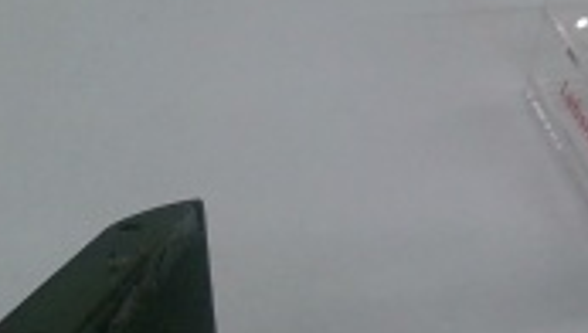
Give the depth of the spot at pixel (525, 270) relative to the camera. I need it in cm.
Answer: 20.0 centimetres.
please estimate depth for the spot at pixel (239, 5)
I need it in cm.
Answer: 29.6 centimetres.
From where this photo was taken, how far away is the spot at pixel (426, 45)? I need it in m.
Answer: 0.274 metres.
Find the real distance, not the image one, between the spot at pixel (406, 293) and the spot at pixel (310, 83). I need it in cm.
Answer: 9.3 centimetres.
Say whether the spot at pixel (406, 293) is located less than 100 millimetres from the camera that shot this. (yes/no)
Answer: No.
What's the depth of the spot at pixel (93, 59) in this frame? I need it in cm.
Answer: 27.6 centimetres.
